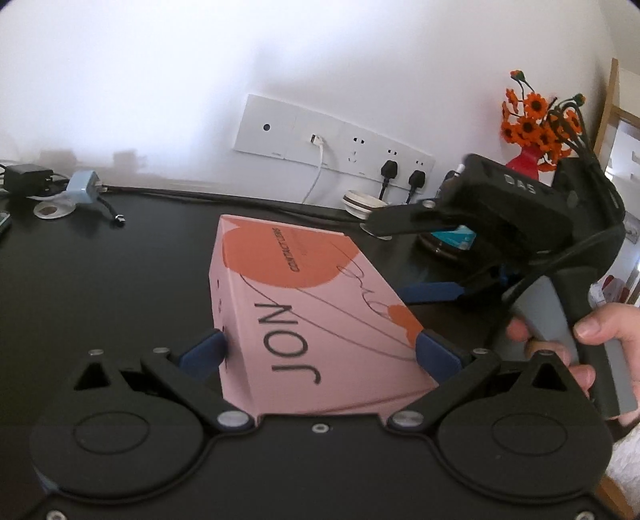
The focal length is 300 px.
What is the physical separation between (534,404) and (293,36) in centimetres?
49.3

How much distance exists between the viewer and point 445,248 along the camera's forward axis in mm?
484

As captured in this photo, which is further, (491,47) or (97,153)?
(491,47)

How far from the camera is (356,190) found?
1.832 ft

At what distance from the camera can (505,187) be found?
12.4 centimetres

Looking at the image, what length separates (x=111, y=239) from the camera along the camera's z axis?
0.800 feet

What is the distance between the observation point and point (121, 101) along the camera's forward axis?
30.0 cm

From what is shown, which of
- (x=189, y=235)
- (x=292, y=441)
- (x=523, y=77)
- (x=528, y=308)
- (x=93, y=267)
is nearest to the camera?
(x=292, y=441)

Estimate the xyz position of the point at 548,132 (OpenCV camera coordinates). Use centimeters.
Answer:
(51.8, -29.1, 48.2)

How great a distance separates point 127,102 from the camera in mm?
306

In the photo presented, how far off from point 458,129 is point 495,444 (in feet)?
2.318

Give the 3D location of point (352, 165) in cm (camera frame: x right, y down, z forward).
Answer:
(5.8, -17.5, 52.4)

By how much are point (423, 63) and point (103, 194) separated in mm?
592

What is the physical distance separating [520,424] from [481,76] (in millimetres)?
758

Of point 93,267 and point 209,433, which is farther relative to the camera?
point 93,267

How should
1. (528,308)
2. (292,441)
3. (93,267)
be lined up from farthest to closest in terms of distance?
(93,267) → (528,308) → (292,441)

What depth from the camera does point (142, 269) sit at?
0.227 m

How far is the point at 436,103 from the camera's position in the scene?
20.88 inches

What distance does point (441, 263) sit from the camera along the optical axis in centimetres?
48.7

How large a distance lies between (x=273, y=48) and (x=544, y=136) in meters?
0.615

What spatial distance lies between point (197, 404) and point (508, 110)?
0.833 metres

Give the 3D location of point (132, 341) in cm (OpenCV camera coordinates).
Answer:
(-12.3, 5.3, 16.4)

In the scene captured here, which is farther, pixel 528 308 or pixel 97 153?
pixel 97 153
